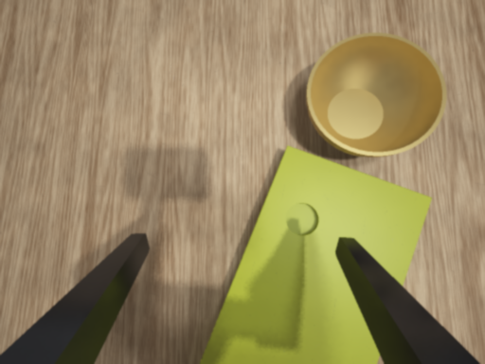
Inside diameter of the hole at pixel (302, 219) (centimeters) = 2.3
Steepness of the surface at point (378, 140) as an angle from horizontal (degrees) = 44
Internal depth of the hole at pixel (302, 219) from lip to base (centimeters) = 0.5
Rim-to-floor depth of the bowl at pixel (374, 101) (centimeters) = 3.1
